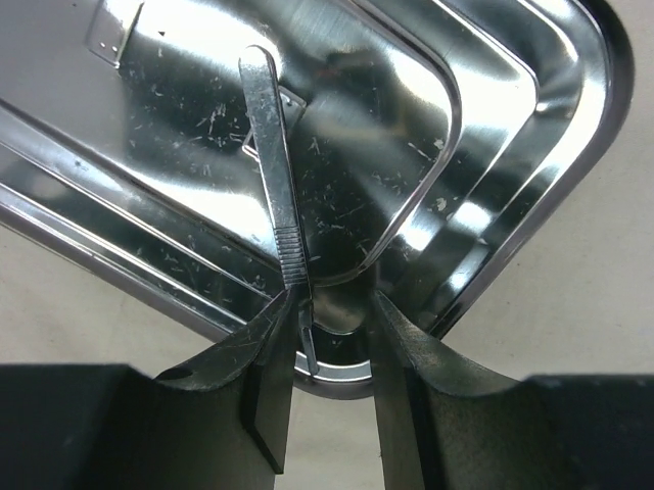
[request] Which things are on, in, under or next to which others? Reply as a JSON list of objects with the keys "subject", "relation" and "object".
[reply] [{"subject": "slim metal instrument", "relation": "in", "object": "metal tray"}, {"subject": "metal tray", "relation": "on", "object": "pale surface"}, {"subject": "left gripper finger", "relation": "next to", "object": "slim metal instrument"}]
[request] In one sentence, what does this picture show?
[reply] A robot's or hand-held gripper's dark jaws are positioned at a slim metal instrument that lies over a shiny metal tray.
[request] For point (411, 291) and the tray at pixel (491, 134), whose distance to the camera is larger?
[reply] That's point (411, 291).
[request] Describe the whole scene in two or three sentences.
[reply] A shiny, scuffed metal tray with rounded corners and stepped edges rests on a pale surface. A slim metal instrument with a ridged grip lies across the corner of the tray. Two dark gripper fingers reach in from the bottom of the view, close to the instrument's narrow end.
